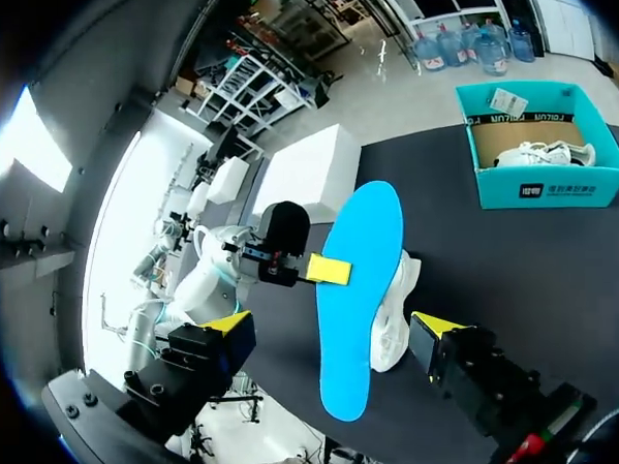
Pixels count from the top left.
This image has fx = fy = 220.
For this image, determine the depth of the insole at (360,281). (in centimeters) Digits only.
19.1

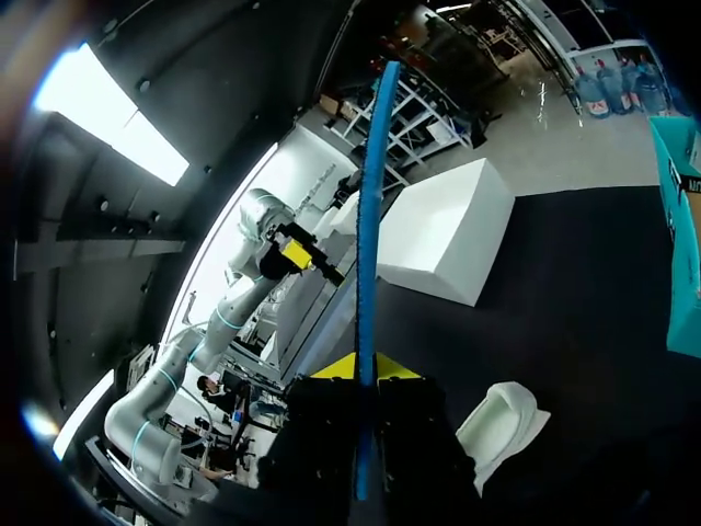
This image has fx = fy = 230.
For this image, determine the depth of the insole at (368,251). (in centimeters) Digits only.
8.7

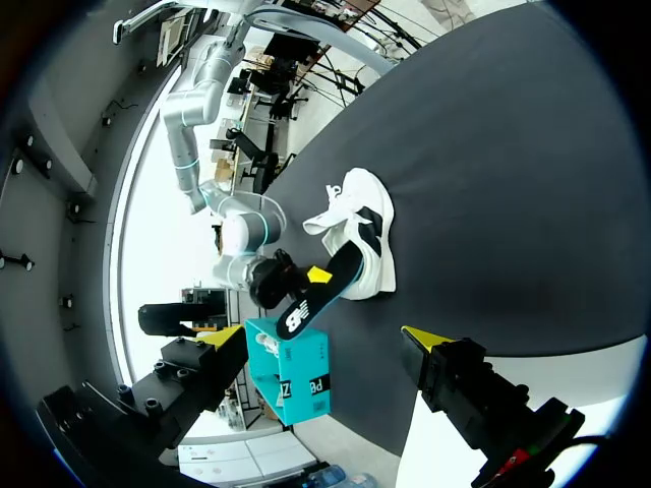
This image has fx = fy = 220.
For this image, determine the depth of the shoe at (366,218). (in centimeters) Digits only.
41.1

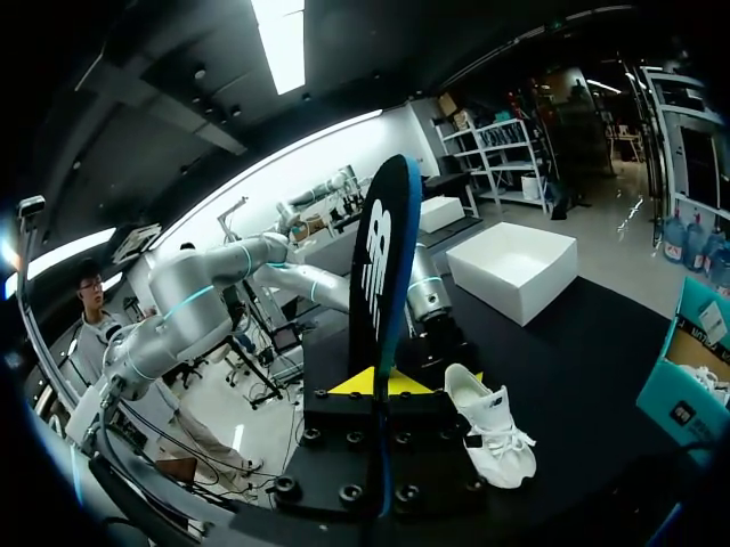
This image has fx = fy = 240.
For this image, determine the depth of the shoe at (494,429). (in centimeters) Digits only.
30.8

